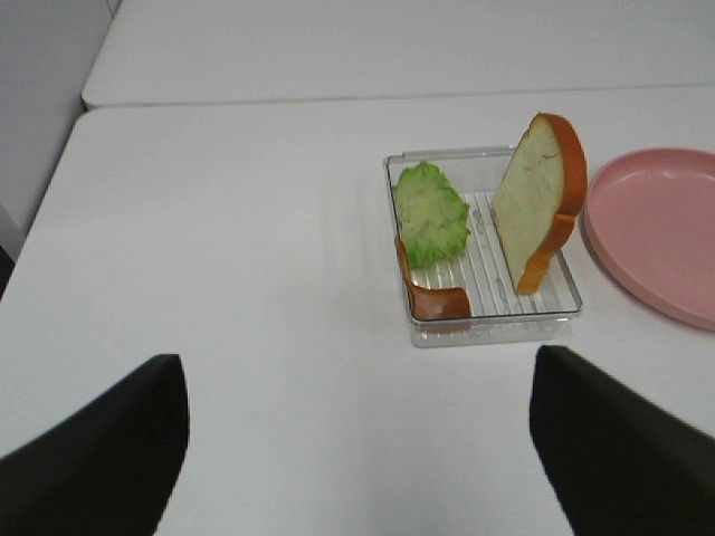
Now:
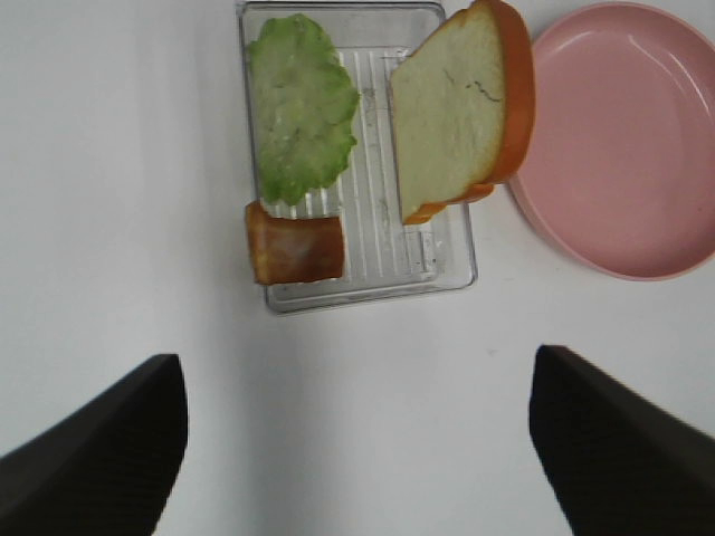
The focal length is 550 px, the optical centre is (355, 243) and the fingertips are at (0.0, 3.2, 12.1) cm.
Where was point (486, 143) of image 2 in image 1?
[557, 182]
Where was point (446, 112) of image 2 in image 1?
[529, 190]
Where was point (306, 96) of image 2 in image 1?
[431, 203]
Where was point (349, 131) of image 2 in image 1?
[464, 226]
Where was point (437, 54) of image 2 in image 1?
[517, 163]
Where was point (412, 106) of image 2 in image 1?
[509, 207]
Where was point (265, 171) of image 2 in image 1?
[406, 246]
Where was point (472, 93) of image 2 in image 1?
[542, 164]
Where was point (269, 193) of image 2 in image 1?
[410, 260]
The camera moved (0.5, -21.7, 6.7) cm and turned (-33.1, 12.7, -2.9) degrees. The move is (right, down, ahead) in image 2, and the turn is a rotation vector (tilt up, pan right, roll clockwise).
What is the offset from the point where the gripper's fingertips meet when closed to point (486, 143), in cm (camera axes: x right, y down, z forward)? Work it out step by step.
Match in image 1: (557, 182)
Lens distortion: small
Without the rotation = (557, 182) rotated by (33.1, -12.7, 2.9) degrees = (471, -181)
Parallax in y = -181 - 143 = -324 px
Pixels from centre = -181 - 243 = -424 px
Depth = (focal length · move down - pixels from centre · move ahead) / parallax = (550 · (-21.7) - (-424) · 6.7) / (-324) = (-11935 - (-2840.8)) / (-324) = -9094.2 / (-324) = 28.1 cm
Right of the camera = (x - centre x) · depth / focal length = (486 - 355) · 28.1 / 550 = 6.7 cm
Down from the camera = (y - centre y) · depth / focal length = (143 - 243) · 28.1 / 550 = -5.1 cm
Offset = (right, down, depth) - fingertips = (6.7, -5.1, 28.1) - (0.0, 3.2, 12.1) = (6.7, -8.3, 16.0) cm
Is that point where the fingertips would close? no
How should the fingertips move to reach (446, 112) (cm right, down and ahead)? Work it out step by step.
Match in image 1: (529, 190)
Lens distortion: small
Without the rotation = (529, 190) rotated by (33.1, -12.7, 2.9) degrees = (438, -174)
Parallax in y = -174 - 112 = -286 px
Pixels from centre = -174 - 243 = -417 px
Depth = (focal length · move down - pixels from centre · move ahead) / parallax = (550 · (-21.7) - (-417) · 6.7) / (-286) = (-11935 - (-2793.9)) / (-286) = -9141.1 / (-286) = 32.0 cm
Right of the camera = (x - centre x) · depth / focal length = (446 - 355) · 32.0 / 550 = 5.3 cm
Down from the camera = (y - centre y) · depth / focal length = (112 - 243) · 32.0 / 550 = -7.6 cm
Offset = (right, down, depth) - fingertips = (5.3, -7.6, 32.0) - (0.0, 3.2, 12.1) = (5.3, -10.8, 19.9) cm
Is that point where the fingertips would close? no
